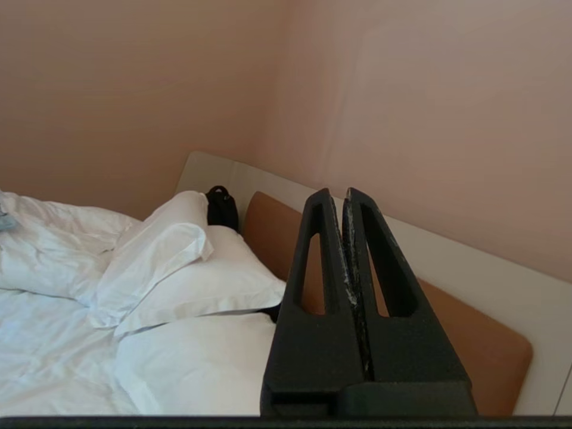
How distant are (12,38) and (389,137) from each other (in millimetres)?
2175

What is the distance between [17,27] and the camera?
2.199m

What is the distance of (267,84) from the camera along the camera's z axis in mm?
2697

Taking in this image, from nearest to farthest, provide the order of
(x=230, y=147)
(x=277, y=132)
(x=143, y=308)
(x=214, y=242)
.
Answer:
1. (x=143, y=308)
2. (x=214, y=242)
3. (x=277, y=132)
4. (x=230, y=147)

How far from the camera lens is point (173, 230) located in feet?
4.018

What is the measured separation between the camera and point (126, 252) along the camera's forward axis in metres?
1.390

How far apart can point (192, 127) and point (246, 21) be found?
31.18 inches

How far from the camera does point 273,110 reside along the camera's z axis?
2.480 metres

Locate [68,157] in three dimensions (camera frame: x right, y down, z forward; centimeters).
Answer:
(-132.1, -35.1, 243.0)

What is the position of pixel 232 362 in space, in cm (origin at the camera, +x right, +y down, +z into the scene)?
(-10.5, 29.4, 76.9)

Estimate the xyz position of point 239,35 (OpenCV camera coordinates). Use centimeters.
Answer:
(-30.7, -118.8, 256.8)

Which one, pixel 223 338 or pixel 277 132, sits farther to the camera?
pixel 277 132

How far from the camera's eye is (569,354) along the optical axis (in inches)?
23.19

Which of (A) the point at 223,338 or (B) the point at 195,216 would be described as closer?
(A) the point at 223,338

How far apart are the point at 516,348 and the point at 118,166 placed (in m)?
2.456

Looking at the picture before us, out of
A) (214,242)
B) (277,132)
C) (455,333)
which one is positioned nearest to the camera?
(455,333)

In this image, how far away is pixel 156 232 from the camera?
128.0 cm

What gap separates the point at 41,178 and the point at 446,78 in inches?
92.54

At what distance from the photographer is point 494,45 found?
0.974 m

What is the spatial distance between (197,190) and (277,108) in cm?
77.2

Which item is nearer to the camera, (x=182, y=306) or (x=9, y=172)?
(x=182, y=306)

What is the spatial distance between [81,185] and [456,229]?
2.309 metres

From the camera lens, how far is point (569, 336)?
0.595 meters
